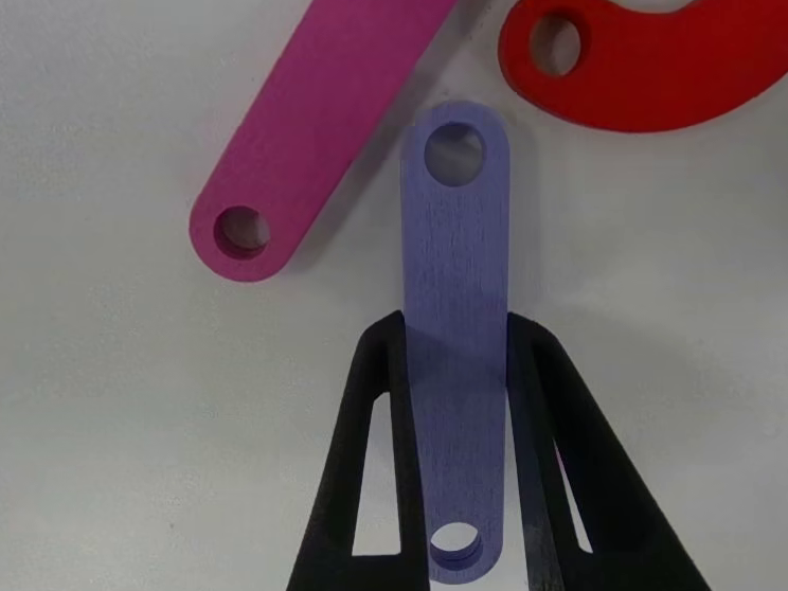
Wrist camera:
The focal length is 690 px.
Q1. Please work out how wide the purple strip @ 457,265 is.
A1. 1.7 centimeters

Q2. Length of the purple strip @ 457,265?
A2. 8.6 centimeters

Q3. Measure the straight-line distance from the pink strip @ 319,119 to the purple strip @ 457,265.
A3. 3.2 centimeters

Q4. distance camera the pink strip @ 319,119
A4. 11.0 centimeters

Q5. Estimate the distance between the camera and the red C-curve.
A5. 11.3 centimeters

Q6. How far into the scene is the purple strip @ 457,265, counting from the camera?
A6. 11.2 centimeters

